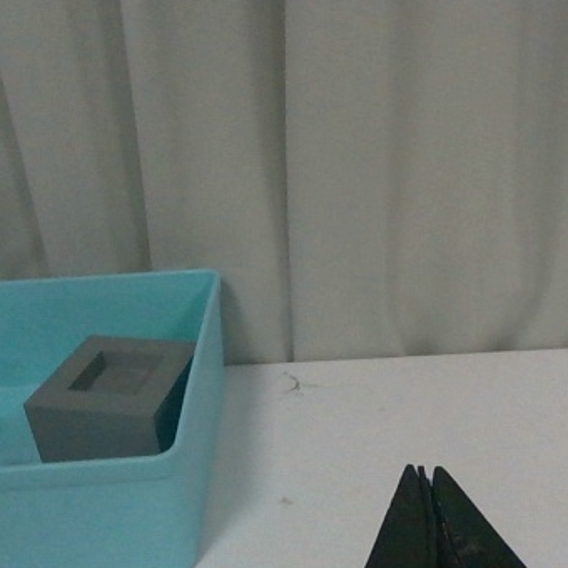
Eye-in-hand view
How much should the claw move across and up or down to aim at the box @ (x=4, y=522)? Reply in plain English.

To point right at the box @ (x=4, y=522), I need to shift 7.8 in to the left and 8.2 in down.

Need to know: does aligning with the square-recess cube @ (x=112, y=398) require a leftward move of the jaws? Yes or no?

yes

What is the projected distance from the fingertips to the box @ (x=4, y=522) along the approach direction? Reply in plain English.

Projected onto the approach axis, the distance from the fingertips to the box @ (x=4, y=522) comes to 7.5 in.

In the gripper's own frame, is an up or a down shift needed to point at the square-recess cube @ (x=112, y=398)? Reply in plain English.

In the end effector's frame, the vertical direction toward the square-recess cube @ (x=112, y=398) is down.

